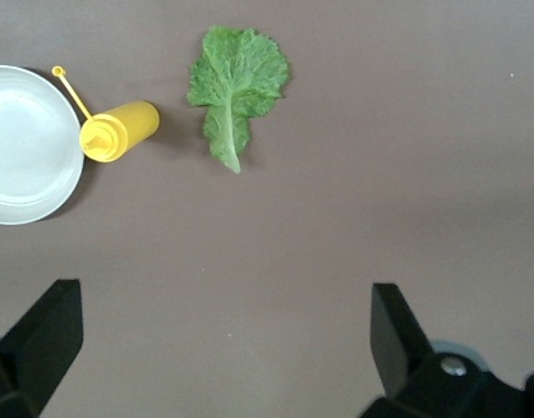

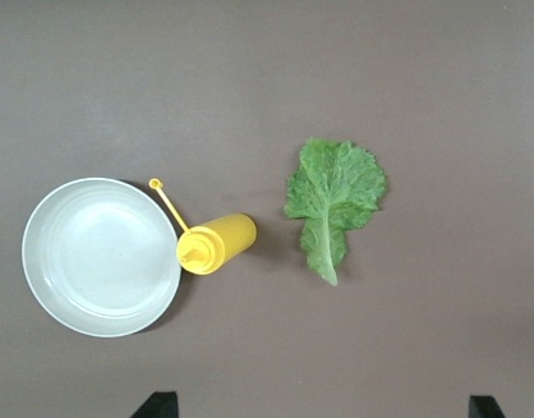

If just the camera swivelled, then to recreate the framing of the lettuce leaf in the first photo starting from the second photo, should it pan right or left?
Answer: right
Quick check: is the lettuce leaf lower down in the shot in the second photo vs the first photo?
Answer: yes
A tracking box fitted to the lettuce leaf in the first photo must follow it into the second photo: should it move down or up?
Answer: down
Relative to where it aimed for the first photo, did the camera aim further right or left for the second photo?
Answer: left
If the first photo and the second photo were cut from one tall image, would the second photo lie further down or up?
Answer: up
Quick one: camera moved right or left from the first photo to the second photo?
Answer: left
